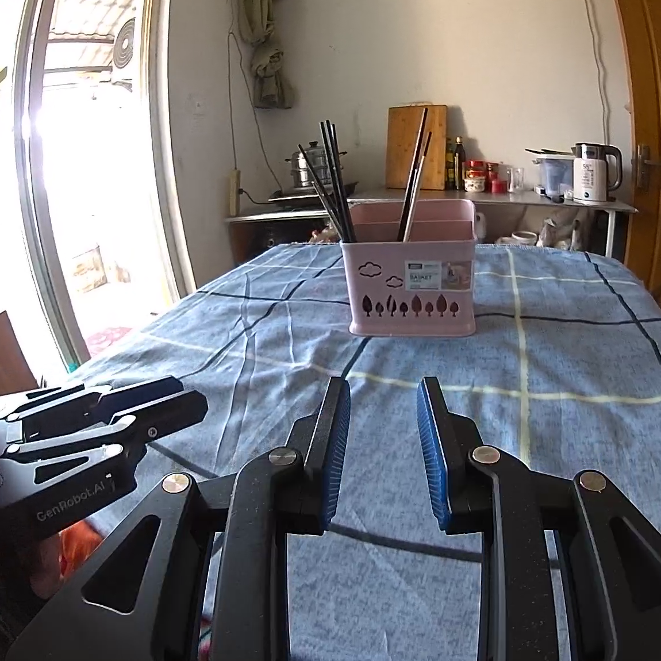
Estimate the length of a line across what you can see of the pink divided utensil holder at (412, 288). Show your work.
Actual size ≈ 13.9 cm
Edges: (345, 269), (474, 268)
Apparent size = √((474 - 345)² + (269 - 268)²) = 129 px
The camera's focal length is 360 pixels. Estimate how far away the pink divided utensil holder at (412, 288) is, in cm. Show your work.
Depth = focal length × actual size / apparent size = 360 × 13.9 / 129 = 38.8 cm
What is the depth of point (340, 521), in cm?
18.6
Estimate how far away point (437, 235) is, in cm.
39.7
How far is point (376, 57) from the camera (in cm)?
155.7
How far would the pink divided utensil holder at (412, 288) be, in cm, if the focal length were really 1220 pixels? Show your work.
Depth = focal length × actual size / apparent size = 1220 × 13.9 / 129 = 131.5 cm
